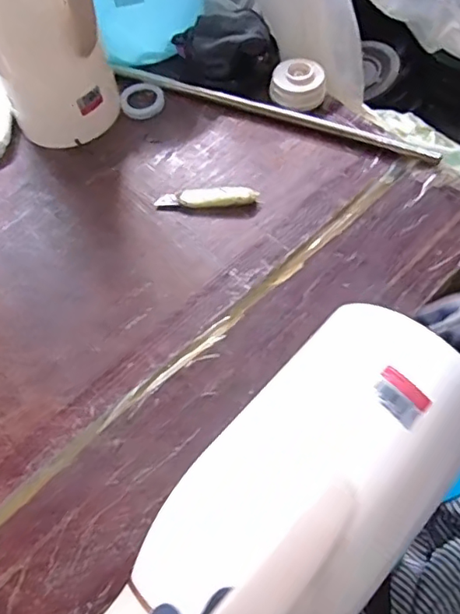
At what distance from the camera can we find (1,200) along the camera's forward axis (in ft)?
2.048

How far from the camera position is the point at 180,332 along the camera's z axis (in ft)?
1.742

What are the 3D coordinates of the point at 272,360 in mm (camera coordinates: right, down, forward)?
(40, 50, 514)

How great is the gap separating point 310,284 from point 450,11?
49.4 centimetres

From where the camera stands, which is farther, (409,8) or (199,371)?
(409,8)

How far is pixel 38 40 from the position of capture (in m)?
0.573

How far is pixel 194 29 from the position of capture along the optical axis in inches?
27.03

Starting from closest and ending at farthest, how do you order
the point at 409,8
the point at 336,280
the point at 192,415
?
1. the point at 192,415
2. the point at 336,280
3. the point at 409,8

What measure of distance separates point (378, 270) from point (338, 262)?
0.041 meters

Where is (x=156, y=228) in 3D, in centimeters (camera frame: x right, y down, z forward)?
(-8.1, -8.6, 59.3)

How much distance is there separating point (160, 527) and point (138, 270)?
28.5cm

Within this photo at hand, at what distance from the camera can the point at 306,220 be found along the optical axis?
1.953 ft

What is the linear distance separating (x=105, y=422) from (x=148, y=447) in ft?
0.153

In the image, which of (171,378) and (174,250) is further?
(174,250)

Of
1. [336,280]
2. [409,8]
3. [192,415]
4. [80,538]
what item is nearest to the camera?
[80,538]

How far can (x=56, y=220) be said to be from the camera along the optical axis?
1.974ft

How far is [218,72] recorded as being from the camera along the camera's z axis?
2.218 feet

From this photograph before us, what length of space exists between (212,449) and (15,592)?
0.667 ft

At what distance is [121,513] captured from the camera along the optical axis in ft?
1.483

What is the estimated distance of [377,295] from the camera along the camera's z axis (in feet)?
1.779

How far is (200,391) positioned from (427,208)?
0.322m

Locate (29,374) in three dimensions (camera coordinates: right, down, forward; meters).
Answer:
(-0.193, 0.065, 0.514)

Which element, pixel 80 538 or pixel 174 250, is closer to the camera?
pixel 80 538
